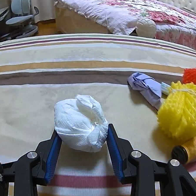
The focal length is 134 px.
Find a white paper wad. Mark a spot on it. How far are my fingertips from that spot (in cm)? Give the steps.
Where the fingertips would meet: pixel (83, 131), depth ≈ 13.1 cm
White paper wad: pixel (81, 124), depth ≈ 10.2 cm
Forward = object depth - fingertip depth = 10.2 - 13.1 = -2.9 cm
Right of the fingertips ≈ -0.2 cm
Down from the fingertips ≈ -1.3 cm
Total distance = √(forward² + right² + down²) = √((-2.9)² + (-0.2)² + (-1.3)²) = 3.2 cm
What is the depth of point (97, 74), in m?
0.200
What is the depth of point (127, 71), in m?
0.205
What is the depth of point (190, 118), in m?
0.091
